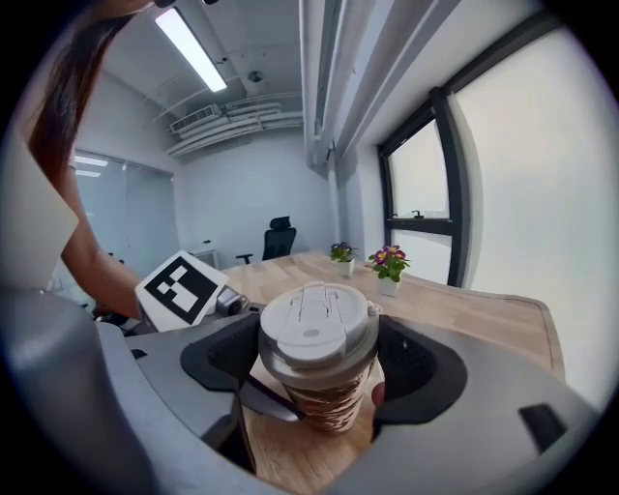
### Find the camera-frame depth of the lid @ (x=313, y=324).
~0.08 m

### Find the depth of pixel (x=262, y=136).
~2.31 m

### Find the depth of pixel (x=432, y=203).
~0.91 m

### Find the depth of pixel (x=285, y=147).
~2.37 m

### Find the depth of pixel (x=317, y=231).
~2.65 m

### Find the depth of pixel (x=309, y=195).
~2.54 m

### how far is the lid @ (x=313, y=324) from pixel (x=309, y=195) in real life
~2.65 m

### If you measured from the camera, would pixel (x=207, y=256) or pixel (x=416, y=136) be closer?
pixel (x=416, y=136)

